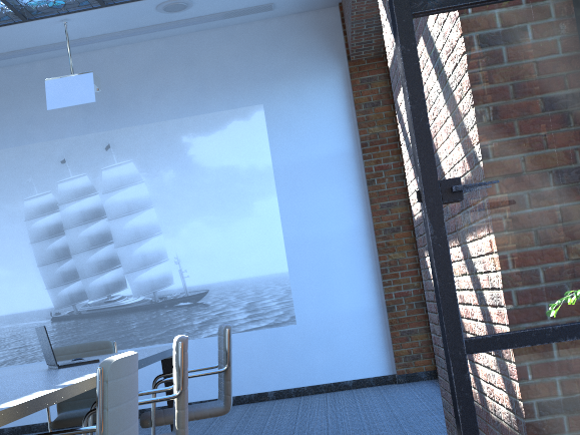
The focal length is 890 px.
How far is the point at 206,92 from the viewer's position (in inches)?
376

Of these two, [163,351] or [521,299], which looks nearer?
[521,299]

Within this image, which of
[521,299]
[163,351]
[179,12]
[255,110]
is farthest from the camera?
[255,110]

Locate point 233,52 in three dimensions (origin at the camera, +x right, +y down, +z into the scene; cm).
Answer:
(-60, -175, 956)

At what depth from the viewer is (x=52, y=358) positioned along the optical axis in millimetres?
5461

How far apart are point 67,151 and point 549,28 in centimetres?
793

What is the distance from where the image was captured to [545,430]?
214 centimetres

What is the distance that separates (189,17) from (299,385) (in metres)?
3.95

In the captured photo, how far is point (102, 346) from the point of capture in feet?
23.0

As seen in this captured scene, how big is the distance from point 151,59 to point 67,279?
2537 mm

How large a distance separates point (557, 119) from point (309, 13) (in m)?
7.63

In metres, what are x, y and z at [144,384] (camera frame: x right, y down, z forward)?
(-1.55, 1.78, 9.30)

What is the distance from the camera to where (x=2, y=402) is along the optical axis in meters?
3.18

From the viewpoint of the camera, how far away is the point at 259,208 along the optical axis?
942 cm

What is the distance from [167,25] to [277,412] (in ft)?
13.4

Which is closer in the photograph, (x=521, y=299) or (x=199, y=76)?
(x=521, y=299)

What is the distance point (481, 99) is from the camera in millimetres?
2210

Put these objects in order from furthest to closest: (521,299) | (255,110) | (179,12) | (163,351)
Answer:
(255,110) > (179,12) > (163,351) > (521,299)

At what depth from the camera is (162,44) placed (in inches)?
378

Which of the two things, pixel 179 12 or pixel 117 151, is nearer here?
pixel 179 12

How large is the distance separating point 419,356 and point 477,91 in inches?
283

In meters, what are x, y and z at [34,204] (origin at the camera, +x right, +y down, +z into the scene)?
(-2.78, -0.14, 9.51)

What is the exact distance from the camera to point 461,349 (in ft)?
6.97
